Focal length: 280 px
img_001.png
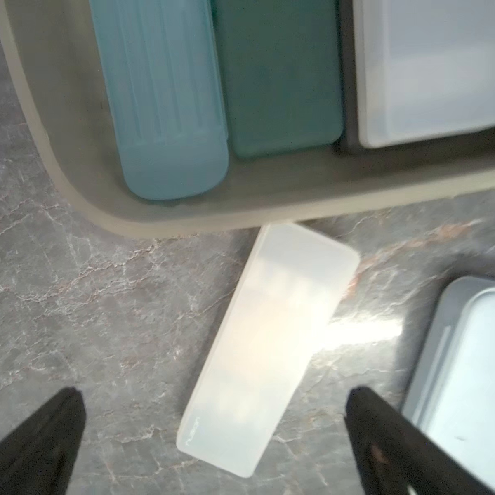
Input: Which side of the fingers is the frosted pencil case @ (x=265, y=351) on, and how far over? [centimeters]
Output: right: 4.2 cm
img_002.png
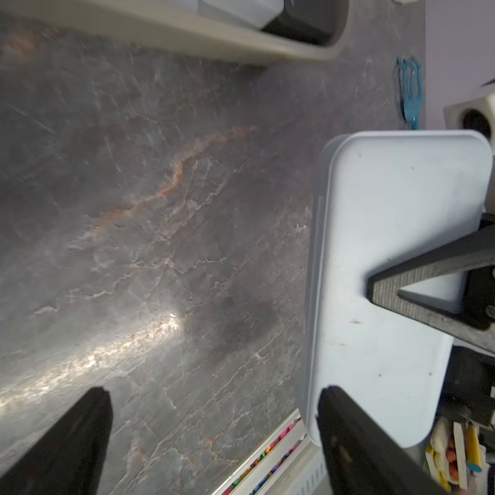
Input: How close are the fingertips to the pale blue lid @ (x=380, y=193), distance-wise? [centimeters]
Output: 12.4 cm
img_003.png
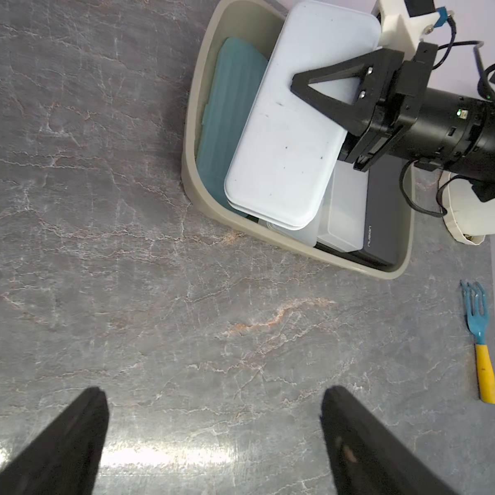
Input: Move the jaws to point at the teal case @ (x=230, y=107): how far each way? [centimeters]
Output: right: 2.6 cm, then up: 7.4 cm
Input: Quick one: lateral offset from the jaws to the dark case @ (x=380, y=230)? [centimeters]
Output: right: 23.2 cm
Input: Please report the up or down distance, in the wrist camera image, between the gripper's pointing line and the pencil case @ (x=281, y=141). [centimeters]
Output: up: 5.1 cm
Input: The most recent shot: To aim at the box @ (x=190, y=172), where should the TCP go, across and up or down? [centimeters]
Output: left: 1.7 cm, then up: 2.8 cm
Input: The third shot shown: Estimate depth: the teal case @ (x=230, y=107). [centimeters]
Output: 33.1 cm
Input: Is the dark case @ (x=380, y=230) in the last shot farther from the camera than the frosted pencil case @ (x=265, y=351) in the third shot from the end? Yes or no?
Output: yes
